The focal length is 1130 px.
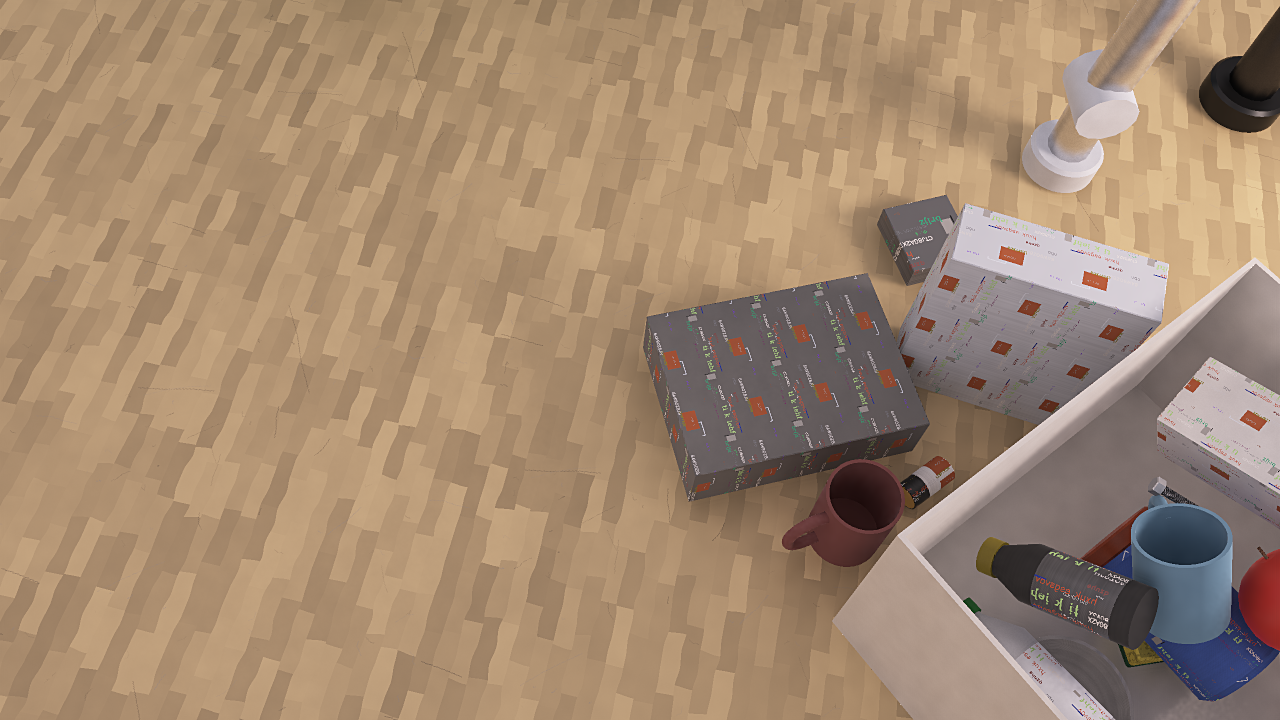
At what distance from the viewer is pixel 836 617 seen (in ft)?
3.165

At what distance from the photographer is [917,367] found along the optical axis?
41.83 inches

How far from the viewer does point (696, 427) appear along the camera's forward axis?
3.250 feet

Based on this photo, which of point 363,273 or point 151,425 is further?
point 363,273

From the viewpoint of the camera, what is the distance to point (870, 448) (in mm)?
1022

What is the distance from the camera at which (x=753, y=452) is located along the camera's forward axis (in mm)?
982

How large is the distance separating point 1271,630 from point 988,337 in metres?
0.311

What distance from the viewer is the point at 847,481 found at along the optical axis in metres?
0.993

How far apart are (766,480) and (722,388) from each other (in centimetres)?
9.4

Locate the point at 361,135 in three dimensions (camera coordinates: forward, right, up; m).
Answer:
(1.197, -0.294, 0.237)

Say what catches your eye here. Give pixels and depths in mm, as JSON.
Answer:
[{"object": "mug", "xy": [1184, 587], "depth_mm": 817}]

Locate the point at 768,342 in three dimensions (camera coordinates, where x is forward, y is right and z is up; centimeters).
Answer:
(103.5, 11.7, 1.6)

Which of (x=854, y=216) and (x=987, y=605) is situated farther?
(x=854, y=216)

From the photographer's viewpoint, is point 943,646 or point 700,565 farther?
point 700,565

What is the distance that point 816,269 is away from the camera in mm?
1149

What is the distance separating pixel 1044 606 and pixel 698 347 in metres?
0.364

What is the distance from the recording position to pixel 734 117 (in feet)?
4.060

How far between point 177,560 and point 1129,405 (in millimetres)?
885
